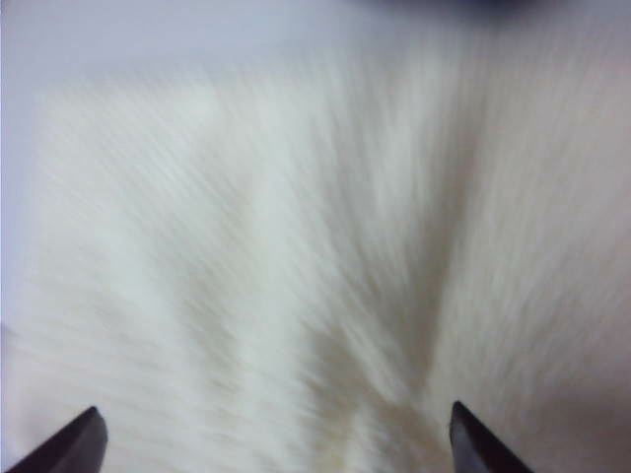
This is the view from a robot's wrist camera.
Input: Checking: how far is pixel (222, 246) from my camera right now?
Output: Approx. 17.7 cm.
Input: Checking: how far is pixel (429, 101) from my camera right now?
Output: Approx. 14.8 cm.
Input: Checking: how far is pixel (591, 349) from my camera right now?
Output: Approx. 12.1 cm.
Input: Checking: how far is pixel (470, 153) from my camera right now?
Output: Approx. 14.0 cm.
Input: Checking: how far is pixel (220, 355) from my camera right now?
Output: Approx. 16.8 cm.
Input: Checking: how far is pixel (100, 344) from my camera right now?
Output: Approx. 19.2 cm.
